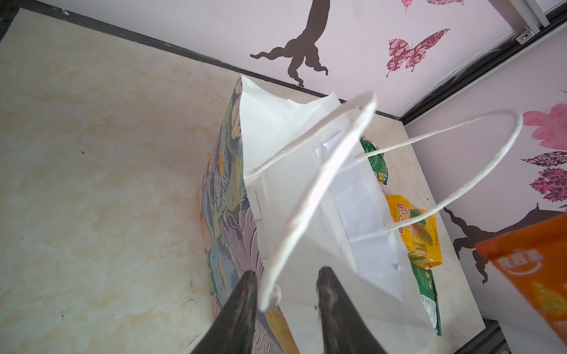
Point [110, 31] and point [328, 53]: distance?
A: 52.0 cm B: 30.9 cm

A

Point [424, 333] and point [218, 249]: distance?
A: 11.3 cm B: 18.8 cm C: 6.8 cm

B

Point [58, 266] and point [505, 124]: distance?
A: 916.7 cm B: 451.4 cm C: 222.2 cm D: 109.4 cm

D

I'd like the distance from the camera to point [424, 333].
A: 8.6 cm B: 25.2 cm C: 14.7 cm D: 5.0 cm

C

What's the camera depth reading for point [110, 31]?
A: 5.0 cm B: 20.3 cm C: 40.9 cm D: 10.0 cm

C

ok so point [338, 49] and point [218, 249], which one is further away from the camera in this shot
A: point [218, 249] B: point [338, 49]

B

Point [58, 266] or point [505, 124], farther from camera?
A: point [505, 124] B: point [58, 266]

A

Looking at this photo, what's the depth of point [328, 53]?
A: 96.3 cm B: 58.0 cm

B

